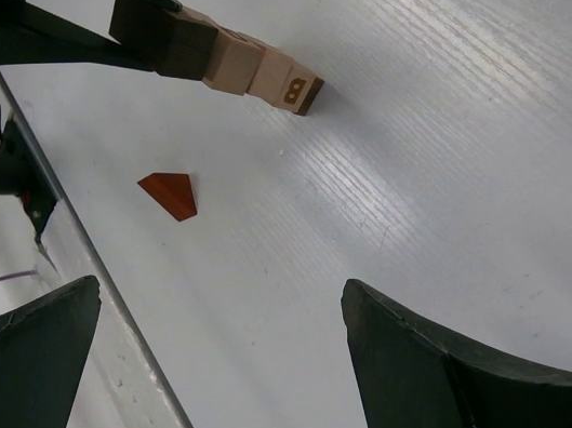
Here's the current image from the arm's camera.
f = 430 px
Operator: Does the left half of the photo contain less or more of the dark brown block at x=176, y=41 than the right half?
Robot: More
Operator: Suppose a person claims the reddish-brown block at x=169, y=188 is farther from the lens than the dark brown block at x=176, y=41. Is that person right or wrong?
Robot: Right
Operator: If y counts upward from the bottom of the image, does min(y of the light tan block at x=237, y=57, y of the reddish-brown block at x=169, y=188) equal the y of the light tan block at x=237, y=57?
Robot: No
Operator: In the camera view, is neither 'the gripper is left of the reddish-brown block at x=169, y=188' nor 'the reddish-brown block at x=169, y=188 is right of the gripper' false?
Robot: No
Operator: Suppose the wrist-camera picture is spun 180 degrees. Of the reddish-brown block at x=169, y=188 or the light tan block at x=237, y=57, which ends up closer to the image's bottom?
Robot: The light tan block
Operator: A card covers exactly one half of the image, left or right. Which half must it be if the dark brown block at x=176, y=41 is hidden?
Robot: Left
